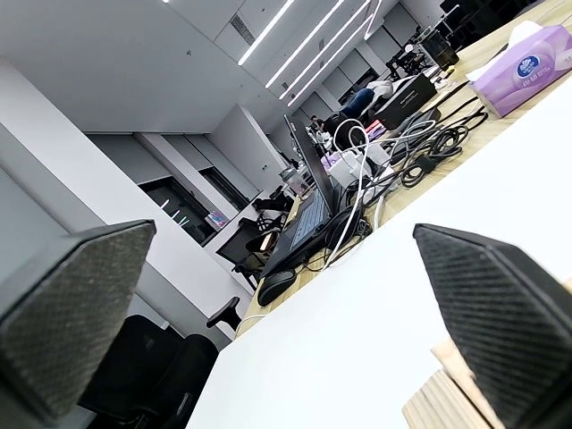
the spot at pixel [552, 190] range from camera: 23.5 cm
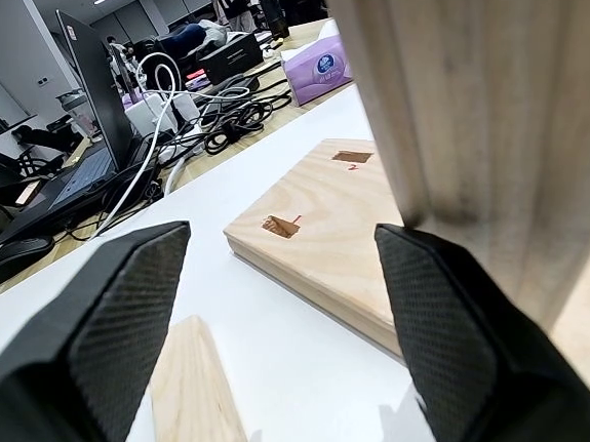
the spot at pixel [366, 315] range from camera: 14.6 cm
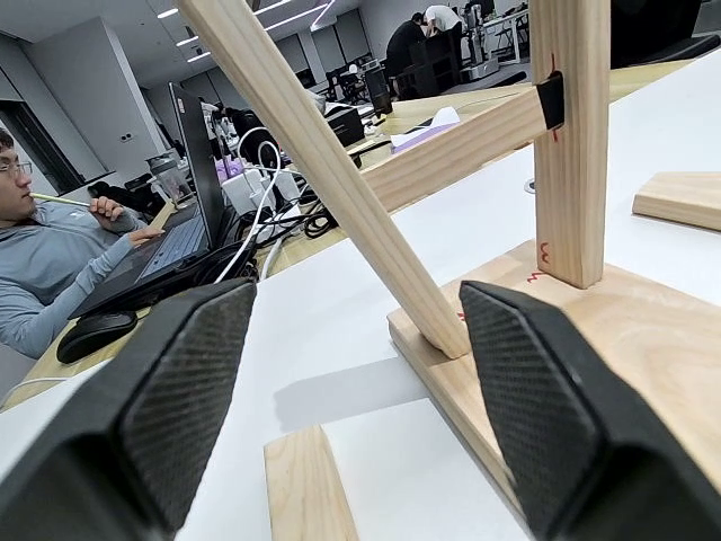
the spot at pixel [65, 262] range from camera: 92.2 cm
